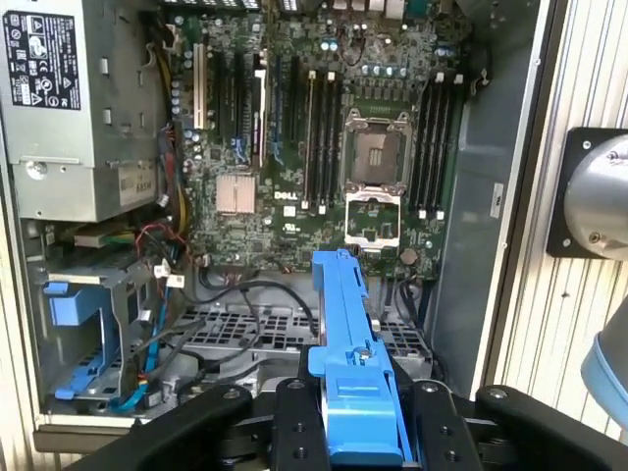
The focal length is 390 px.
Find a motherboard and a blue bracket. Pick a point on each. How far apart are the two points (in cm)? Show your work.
Motherboard: pixel (317, 113), depth ≈ 43.4 cm
Blue bracket: pixel (367, 434), depth ≈ 9.5 cm
Offset across the image ≈ 19.0 cm
Depth offset = 43.4 - 9.5 = 33.9 cm
Straight-line distance = √(offset across the image² + depth offset²) = √(19.0² + 33.9²) = 38.9 cm
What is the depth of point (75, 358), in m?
0.409
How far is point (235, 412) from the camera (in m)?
0.101
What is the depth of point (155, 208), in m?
0.453
